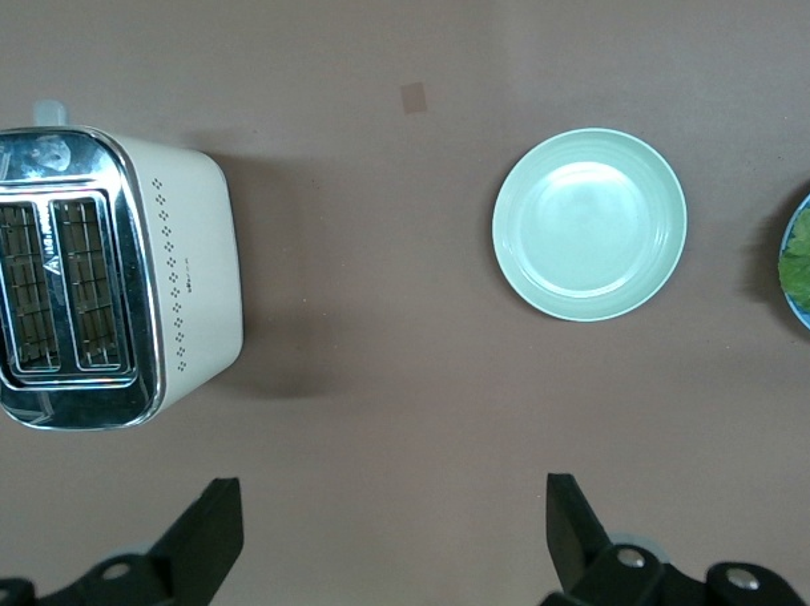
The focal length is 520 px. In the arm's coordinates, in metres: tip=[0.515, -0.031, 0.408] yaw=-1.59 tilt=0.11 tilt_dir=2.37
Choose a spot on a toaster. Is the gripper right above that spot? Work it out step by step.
Toaster: pixel (123, 307)
Spot straight below the gripper: (449, 285)
Offset right in the image ≈ -0.254 m
Offset up in the image ≈ 0.012 m, after correcting for the viewing angle (in raw pixels, the point is below the landing spot)
Image right, in the arm's axes = (cos(yaw), sin(yaw)) = (cos(-1.59), sin(-1.59)) = (-0.019, -1.000)
Image up, in the arm's axes = (-sin(yaw), cos(yaw)) = (1.000, -0.019)
Move = offset right × image right + offset up × image up = -0.254 × (-0.019, -1.000) + 0.012 × (1.000, -0.019) = (0.017, 0.254) m
New position = tip + move = (0.515, -0.031) + (0.017, 0.254) = (0.532, 0.223) m
Distance to move = √(0.017² + 0.254²) = 0.255 m
Lined up (within 0.02 m)? 0.255 ≥ 0.02, so no
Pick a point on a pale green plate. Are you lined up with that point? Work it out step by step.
Pale green plate: pixel (589, 213)
Spot straight below the gripper: (449, 285)
Offset right in the image ≈ 0.151 m
Offset up in the image ≈ 0.077 m
Image right, in the arm's axes = (cos(yaw), sin(yaw)) = (cos(-1.59), sin(-1.59)) = (-0.019, -1.000)
Image up, in the arm's axes = (-sin(yaw), cos(yaw)) = (1.000, -0.019)
Move = offset right × image right + offset up × image up = 0.151 × (-0.019, -1.000) + 0.077 × (1.000, -0.019) = (0.074, -0.152) m
New position = tip + move = (0.515, -0.031) + (0.074, -0.152) = (0.589, -0.183) m
Distance to move = √(0.074² + (-0.152)²) = 0.169 m
Lined up (within 0.02 m)? 0.169 ≥ 0.02, so no
